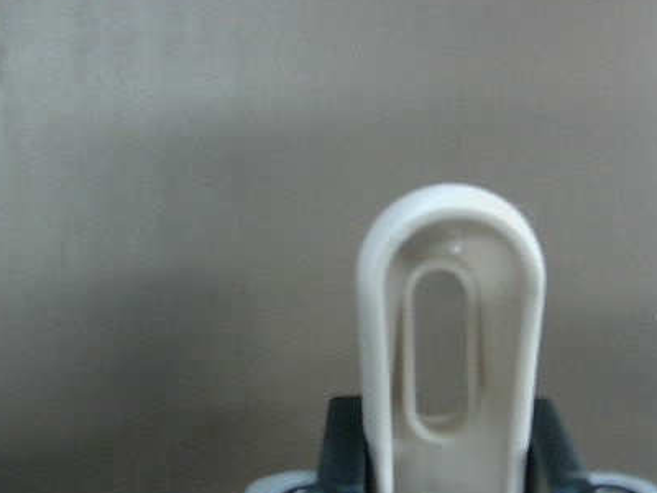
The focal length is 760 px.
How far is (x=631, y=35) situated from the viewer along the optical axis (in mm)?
196

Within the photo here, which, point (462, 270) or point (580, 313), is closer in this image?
point (462, 270)

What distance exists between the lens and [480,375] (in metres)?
0.156

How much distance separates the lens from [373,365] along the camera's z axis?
0.136 metres

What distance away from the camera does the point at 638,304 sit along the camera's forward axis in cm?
20.0

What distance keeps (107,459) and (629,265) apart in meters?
0.148

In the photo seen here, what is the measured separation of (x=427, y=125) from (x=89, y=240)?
92 millimetres

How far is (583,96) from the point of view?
0.647ft

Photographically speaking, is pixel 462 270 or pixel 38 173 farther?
pixel 38 173

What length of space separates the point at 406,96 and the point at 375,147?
0.015m

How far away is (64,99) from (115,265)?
0.044 m

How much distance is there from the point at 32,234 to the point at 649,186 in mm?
162

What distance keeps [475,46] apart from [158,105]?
83 mm

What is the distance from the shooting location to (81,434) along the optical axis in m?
0.203

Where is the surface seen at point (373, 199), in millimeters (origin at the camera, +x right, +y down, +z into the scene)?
(12, -12, 199)

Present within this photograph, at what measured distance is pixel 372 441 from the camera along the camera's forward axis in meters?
0.135

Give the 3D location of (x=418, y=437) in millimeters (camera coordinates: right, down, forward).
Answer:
(19, 40, 156)

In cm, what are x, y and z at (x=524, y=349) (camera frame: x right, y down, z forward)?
(3.6, 1.9, 13.9)

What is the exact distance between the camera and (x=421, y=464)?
157 mm

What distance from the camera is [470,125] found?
198 mm
